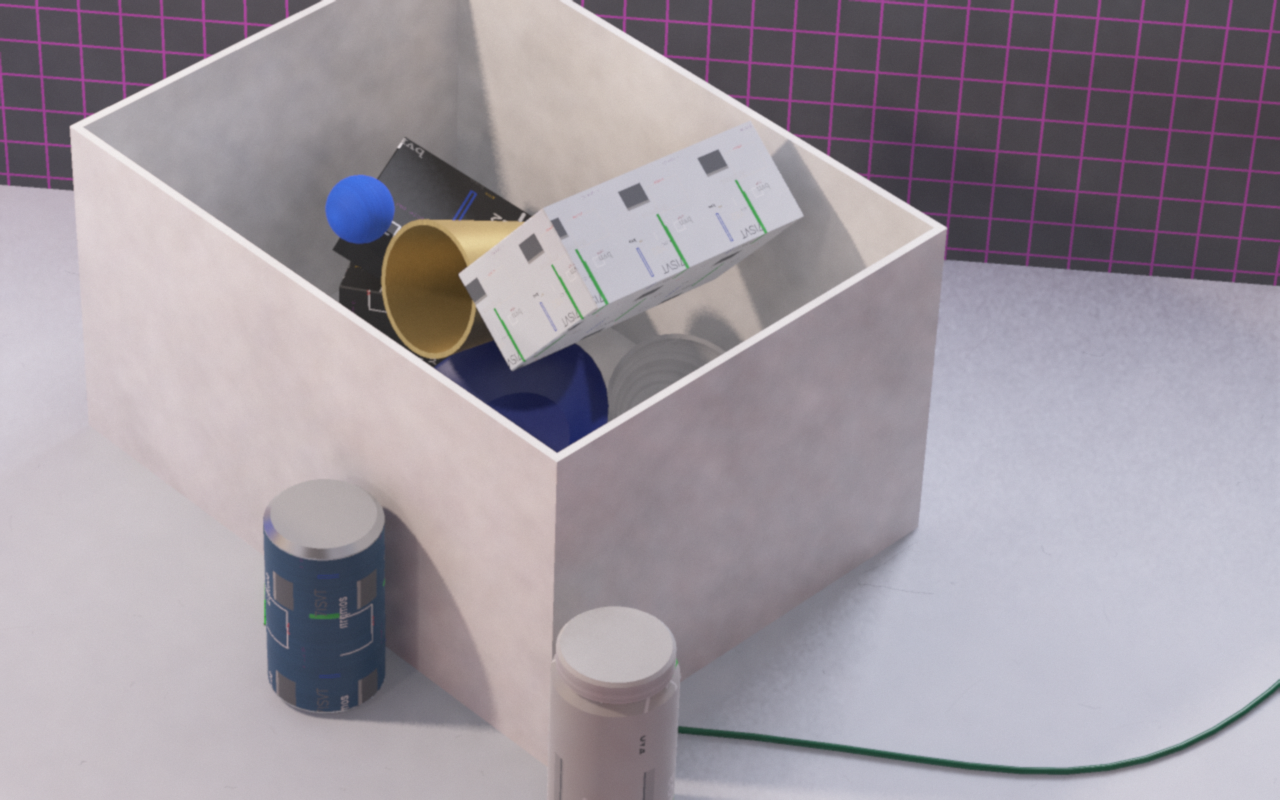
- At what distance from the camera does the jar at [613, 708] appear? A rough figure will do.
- 2.3 m.
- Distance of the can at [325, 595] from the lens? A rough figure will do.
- 2.4 m.
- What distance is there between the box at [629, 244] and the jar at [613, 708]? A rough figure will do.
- 0.3 m.
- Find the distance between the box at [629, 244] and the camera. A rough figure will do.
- 2.4 m.
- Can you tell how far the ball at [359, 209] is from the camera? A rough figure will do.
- 2.5 m.
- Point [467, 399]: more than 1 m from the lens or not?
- Yes.
